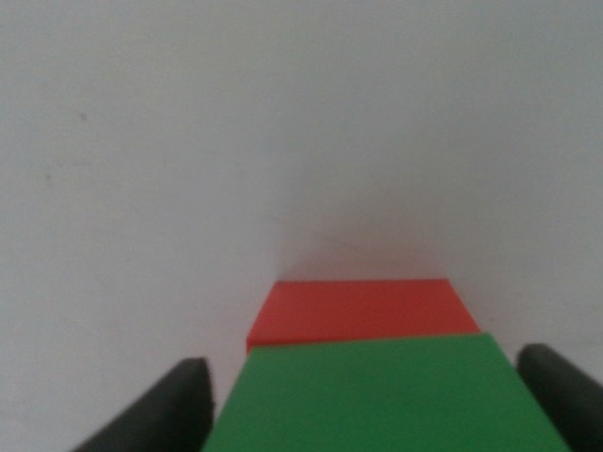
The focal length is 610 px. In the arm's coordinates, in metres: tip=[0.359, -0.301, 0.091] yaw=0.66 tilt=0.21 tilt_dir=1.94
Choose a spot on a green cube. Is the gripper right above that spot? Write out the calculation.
Green cube: at (379, 413)
Spot straight below the gripper: (355, 321)
Error right in the image: about 0.000 m
Error up in the image: about 0.009 m, ignoring height (the point only appears below the landing spot because of the viewpoint)
Image right, in the arm's axes = (cos(yaw), sin(yaw)) = (cos(0.66), sin(0.66)) = (0.790, 0.613)
Image up, in the arm's axes = (-sin(yaw), cos(yaw)) = (-0.613, 0.790)
Move = error right * image right + error up * image up = 0.000 * (0.790, 0.613) + 0.009 * (-0.613, 0.790) = (-0.006, 0.007) m
Target = tip + move = (0.359, -0.301) + (-0.006, 0.007) = (0.353, -0.294) m
Distance to move = sqrt((-0.006)^2 + 0.007^2) = 0.009 m
Lined up (within 0.02 m)? 0.009 < 0.02, so yes
